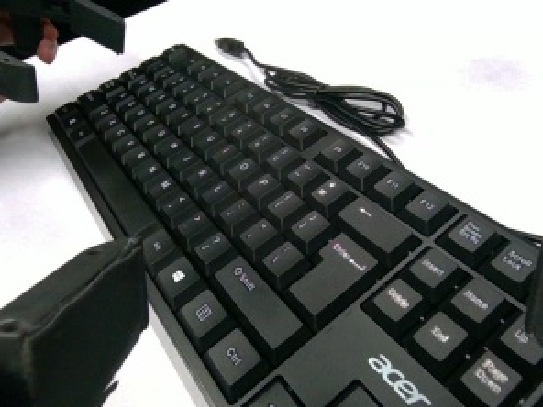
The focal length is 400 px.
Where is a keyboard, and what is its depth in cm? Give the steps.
Position in the image: (340, 285)
Edge pixels: (184, 359), (462, 202)
Span in the image = √((462 - 184)² + (359 - 202)²) = 319 px
Actual span ≈ 12.9 cm
Distance from the camera = focal length × actual span / span in the image = 400 × 12.9 / 319 = 16.2 cm
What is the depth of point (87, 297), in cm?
6.6
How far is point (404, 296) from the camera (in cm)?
14.3
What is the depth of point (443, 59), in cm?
28.5
